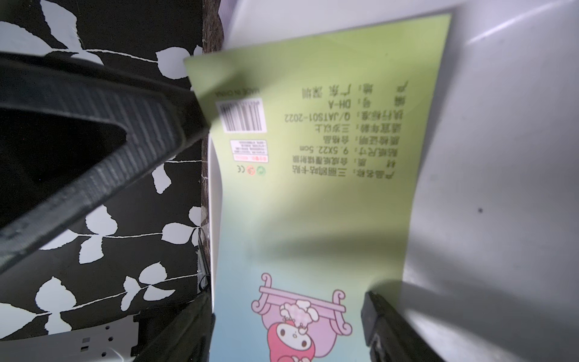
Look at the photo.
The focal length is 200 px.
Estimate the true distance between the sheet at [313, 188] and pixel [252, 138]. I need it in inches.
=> 1.3 inches.
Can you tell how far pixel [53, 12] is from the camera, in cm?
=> 41.8 centimetres.
